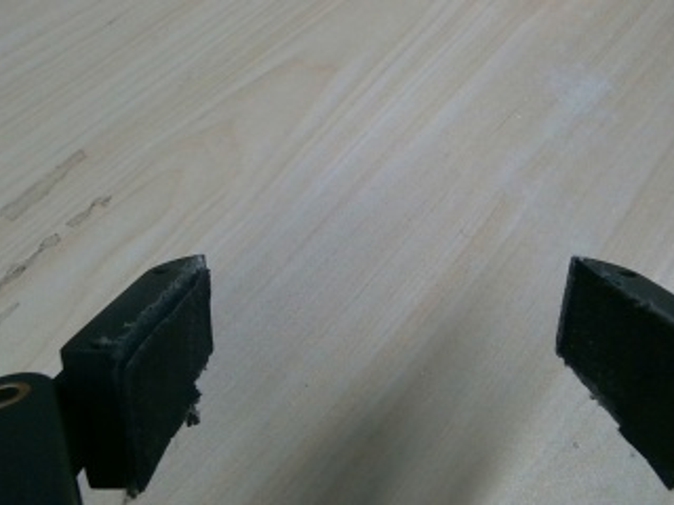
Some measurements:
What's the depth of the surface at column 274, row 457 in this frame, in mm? 141 mm, roughly.
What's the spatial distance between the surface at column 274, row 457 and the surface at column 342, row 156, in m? Just about 0.113 m.
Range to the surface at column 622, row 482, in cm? Roughly 13.5 cm from the viewpoint.
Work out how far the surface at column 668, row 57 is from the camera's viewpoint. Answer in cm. The surface at column 668, row 57 sits about 20.0 cm away.
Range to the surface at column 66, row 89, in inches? The camera is 8.0 in from the surface at column 66, row 89.
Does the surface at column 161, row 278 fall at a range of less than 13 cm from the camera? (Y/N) Y.
